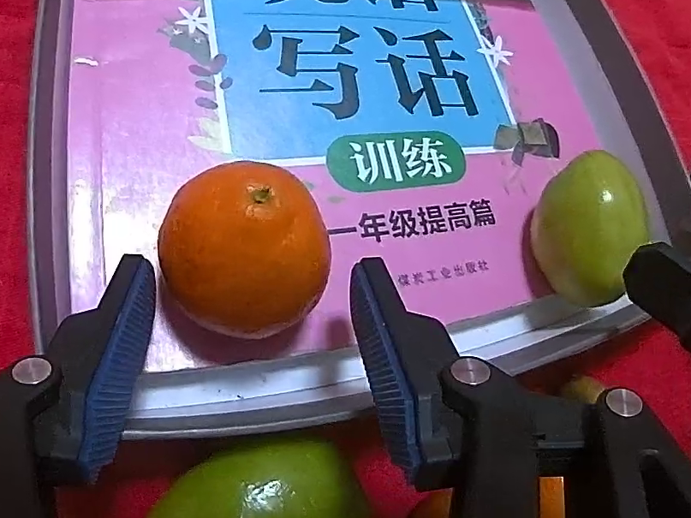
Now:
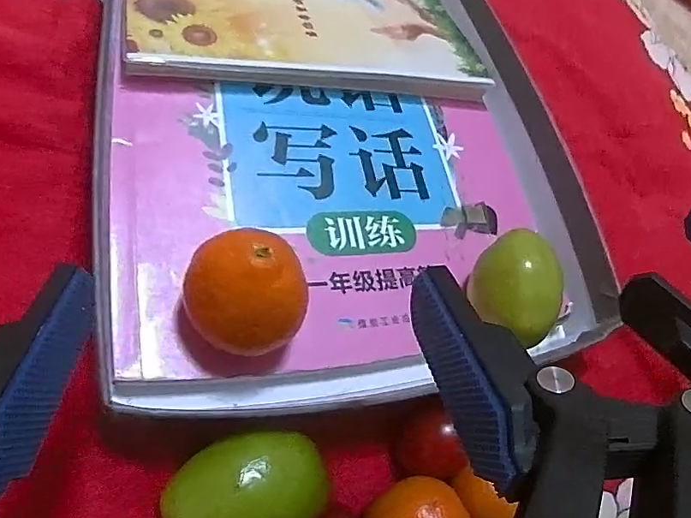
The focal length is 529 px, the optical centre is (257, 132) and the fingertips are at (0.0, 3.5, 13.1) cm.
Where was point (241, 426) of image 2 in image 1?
[246, 431]
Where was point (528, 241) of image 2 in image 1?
[606, 165]
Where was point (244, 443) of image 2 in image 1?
[246, 463]
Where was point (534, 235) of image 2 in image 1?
[612, 158]
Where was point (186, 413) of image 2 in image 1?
[173, 416]
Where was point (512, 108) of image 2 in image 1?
[565, 7]
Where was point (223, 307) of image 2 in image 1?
[211, 273]
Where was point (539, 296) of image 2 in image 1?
[626, 236]
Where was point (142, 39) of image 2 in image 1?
out of view
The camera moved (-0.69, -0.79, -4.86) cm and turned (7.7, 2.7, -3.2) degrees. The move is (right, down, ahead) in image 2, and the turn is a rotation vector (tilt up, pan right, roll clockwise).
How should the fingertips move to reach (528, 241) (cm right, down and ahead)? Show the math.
Match in image 1: (606, 165)
Lens distortion: too large to triangulate
Depth by eye ≈ 19.6 cm
Right of the camera ≈ 11.3 cm
Down from the camera ≈ 4.5 cm
From the fingertips = (right, down, depth) - fingertips = (11.3, 4.5, 19.6) - (0.0, 3.5, 13.1) = (11.3, 1.0, 6.5) cm
Would closing now pinch that exact spot? no
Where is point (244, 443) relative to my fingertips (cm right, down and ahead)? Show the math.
Match in image 1: (246, 463)
Lens distortion: large, but it has little effect on this depth
Corrected for the turn = (246, 463) rotated by (-7.7, -2.7, 3.2) degrees = (196, 571)
Parallax in y = 571 - 443 = 128 px
Pixels from centre = 571 - 132 = 439 px
Depth = (focal length · move down - pixels from centre · move ahead) / parallax = (529 · (-0.79) - 439 · (-4.86)) / 128 = (-417.91 - (-2133.54)) / 128 = 1715.63 / 128 = 13.4 cm
Right of the camera ≈ -0.3 cm
Down from the camera ≈ 9.0 cm
From the fingertips = (right, down, depth) - fingertips = (-0.3, 9.0, 13.4) - (0.0, 3.5, 13.1) = (-0.3, 5.5, 0.3) cm
Would closing now pinch that exact spot? no
